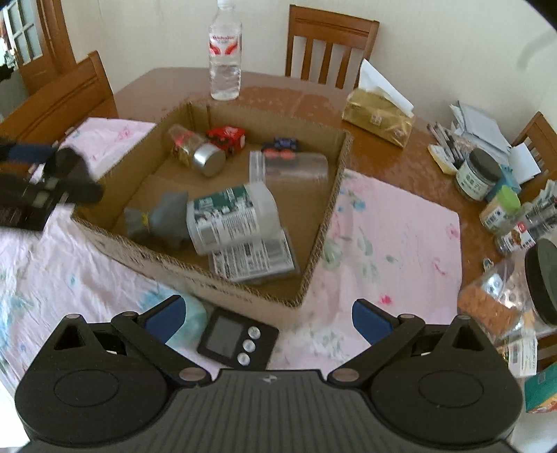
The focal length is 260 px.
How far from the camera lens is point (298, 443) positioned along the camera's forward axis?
36 mm

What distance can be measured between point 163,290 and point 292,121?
265mm

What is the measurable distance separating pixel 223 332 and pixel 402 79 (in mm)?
1266

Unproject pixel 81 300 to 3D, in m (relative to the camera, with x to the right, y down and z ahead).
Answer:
(-0.224, 0.073, 0.243)

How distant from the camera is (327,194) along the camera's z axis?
0.32m

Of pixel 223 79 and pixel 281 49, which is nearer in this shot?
pixel 223 79

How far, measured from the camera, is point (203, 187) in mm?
322

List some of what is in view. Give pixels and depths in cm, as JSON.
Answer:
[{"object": "pink floral cloth", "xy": [393, 244], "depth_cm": 30.3}]

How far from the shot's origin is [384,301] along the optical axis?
0.859 ft

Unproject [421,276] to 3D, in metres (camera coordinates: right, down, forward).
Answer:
(0.188, 0.046, 0.279)

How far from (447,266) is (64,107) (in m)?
0.85

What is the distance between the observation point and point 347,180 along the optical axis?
356 millimetres

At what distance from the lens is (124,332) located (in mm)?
71

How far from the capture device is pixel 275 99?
47.9 cm

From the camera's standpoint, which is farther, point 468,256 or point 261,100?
point 261,100

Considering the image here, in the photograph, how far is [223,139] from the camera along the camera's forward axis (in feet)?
1.08

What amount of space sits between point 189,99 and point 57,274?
422 mm

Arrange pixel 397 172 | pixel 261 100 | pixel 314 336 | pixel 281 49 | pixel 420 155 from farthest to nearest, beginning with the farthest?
pixel 281 49, pixel 261 100, pixel 420 155, pixel 397 172, pixel 314 336
